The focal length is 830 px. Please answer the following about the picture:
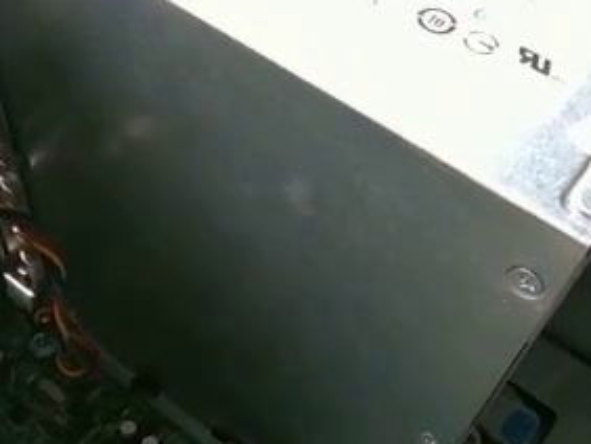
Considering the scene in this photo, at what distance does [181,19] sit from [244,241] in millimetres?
49

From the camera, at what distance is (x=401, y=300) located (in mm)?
148

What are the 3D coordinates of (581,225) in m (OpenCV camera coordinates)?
(0.040, 0.001, 0.115)

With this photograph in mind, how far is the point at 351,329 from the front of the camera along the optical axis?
164 millimetres

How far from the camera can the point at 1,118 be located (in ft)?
0.662

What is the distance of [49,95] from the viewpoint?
18.2 centimetres

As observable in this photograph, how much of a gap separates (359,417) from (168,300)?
0.191 ft

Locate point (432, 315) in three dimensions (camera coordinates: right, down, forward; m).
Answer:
(0.024, 0.016, 0.145)

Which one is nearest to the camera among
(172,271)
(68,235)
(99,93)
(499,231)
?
(499,231)

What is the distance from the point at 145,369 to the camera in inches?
9.97

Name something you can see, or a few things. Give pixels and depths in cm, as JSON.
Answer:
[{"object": "box", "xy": [263, 95], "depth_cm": 13.7}]

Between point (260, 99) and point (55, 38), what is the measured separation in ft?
0.172

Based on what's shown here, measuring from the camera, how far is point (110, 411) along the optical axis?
0.240 metres

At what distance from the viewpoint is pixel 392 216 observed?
13.5cm

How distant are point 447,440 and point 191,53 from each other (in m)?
0.092

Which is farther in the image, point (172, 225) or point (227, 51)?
point (172, 225)

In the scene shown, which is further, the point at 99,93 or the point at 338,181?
the point at 99,93

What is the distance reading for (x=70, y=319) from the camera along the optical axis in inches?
9.49
